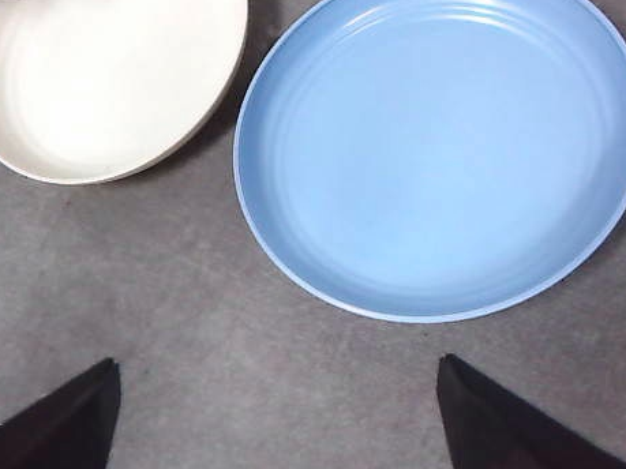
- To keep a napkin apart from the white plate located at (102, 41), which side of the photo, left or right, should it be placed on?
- Right.
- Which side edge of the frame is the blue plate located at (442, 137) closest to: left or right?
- Right.
